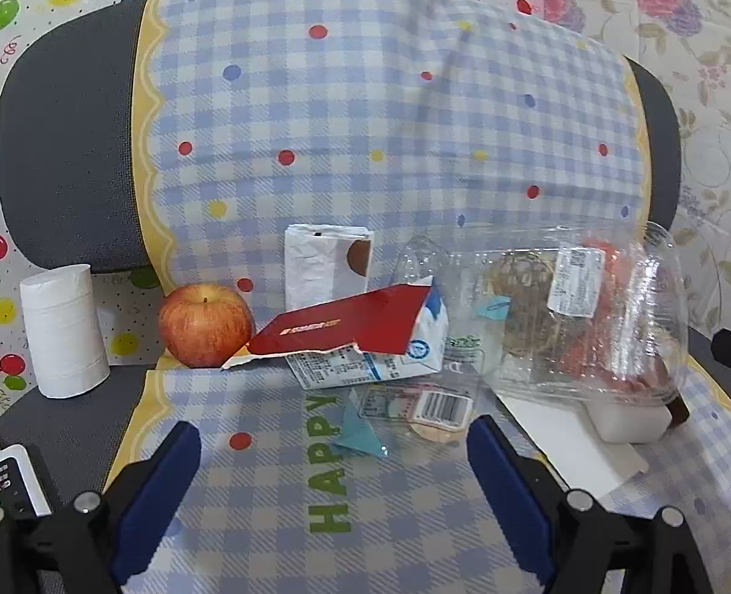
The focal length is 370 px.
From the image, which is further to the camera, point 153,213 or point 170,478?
point 153,213

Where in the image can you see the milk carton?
(369, 355)

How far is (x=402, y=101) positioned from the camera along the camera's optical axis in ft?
0.909

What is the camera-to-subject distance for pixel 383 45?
0.261 meters

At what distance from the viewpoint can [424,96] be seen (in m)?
0.285

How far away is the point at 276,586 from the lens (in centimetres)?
14.1

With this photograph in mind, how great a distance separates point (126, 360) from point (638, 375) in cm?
60.7

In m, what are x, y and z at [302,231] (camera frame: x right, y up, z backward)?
(-0.051, 0.053, -0.295)

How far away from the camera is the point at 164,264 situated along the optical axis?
0.301 metres

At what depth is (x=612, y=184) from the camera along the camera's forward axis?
36.6 cm

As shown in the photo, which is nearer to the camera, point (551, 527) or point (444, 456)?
point (551, 527)

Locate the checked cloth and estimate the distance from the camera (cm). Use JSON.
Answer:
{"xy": [393, 554], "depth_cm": 15.7}

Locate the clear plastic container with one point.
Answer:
[575,319]

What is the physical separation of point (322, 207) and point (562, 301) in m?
0.204

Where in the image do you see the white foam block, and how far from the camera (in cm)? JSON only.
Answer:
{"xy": [626, 421], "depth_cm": 21.4}

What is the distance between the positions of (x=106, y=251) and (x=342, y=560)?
1.009 feet

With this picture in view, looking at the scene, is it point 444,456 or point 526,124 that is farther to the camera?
point 526,124

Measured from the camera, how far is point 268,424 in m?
0.243

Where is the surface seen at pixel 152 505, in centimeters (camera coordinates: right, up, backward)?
(-5.0, -4.9, -6.8)

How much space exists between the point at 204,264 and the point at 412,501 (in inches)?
10.01

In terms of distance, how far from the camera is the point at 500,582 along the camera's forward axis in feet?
0.443
